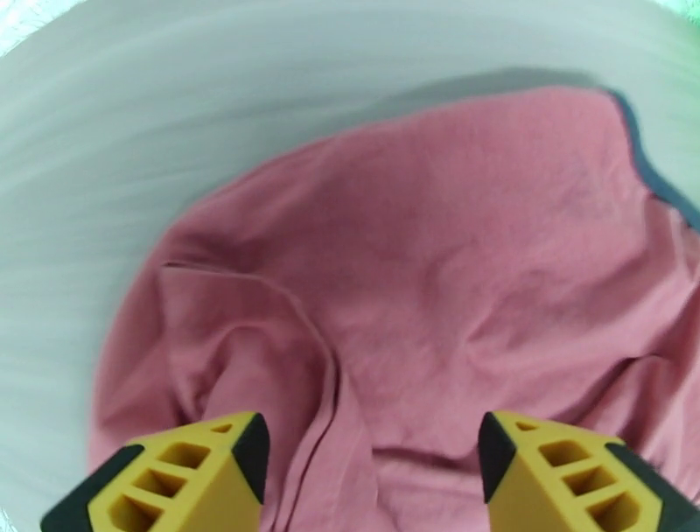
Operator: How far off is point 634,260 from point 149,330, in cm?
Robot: 23.3 cm.
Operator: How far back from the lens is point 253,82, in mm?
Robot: 137 mm.
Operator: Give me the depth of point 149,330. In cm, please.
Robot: 13.0 cm.
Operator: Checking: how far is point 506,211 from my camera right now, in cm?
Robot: 14.1 cm.
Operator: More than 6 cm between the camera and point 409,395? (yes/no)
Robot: Yes.
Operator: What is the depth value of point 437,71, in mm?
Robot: 144 mm.
